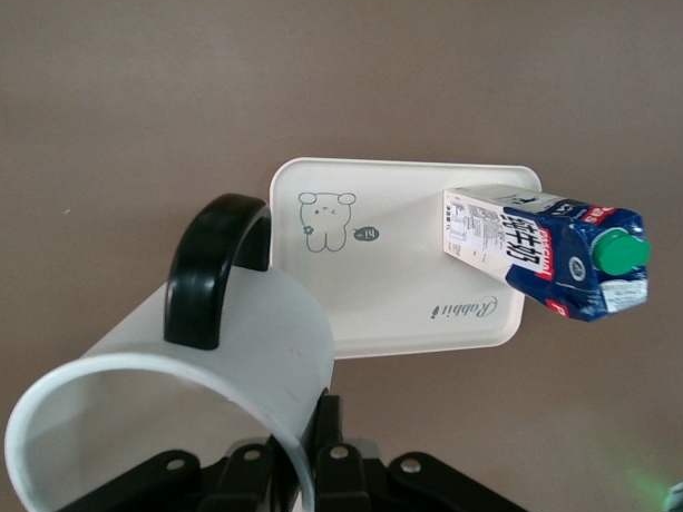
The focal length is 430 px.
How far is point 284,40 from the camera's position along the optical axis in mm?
394

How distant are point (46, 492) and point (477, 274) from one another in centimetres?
44.9

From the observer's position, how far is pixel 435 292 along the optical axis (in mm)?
498

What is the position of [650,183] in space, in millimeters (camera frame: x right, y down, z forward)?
(384, -91, 533)

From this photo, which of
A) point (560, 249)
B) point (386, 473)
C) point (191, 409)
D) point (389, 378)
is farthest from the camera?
point (389, 378)

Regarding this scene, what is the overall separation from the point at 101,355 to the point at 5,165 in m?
0.354

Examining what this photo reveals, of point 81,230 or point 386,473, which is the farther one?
point 81,230

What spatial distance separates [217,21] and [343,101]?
132mm

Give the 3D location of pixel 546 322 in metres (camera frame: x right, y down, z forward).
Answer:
(0.263, 0.085, 0.552)

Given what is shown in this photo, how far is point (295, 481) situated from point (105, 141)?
0.362m

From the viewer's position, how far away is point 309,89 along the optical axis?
0.410 meters

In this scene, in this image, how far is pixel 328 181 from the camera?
436mm

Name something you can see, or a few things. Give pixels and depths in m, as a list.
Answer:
- tray (394, 303): 0.490 m
- cup (204, 362): 0.115 m

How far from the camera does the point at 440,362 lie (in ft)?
1.732

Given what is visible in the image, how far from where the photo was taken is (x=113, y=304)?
0.419 m

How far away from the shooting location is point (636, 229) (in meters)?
0.282

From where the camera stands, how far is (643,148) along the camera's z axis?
1.696 feet

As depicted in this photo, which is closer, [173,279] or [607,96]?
[173,279]
